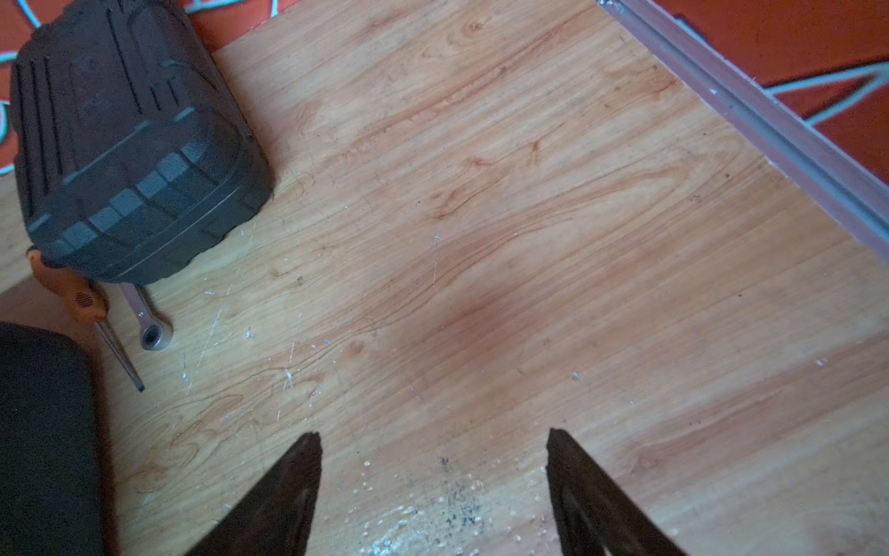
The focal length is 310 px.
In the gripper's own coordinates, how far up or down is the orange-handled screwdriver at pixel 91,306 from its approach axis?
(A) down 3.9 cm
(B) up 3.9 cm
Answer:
A
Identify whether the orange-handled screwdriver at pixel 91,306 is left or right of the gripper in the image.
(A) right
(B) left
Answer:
B
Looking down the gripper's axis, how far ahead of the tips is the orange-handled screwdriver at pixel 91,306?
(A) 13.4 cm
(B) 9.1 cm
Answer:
A
